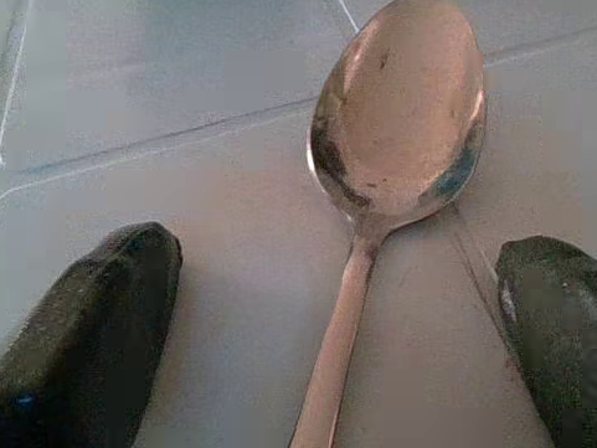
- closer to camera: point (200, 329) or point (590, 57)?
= point (200, 329)
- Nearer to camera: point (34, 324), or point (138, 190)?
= point (34, 324)
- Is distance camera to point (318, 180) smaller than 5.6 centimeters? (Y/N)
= N.
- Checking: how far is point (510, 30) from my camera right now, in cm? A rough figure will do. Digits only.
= 16
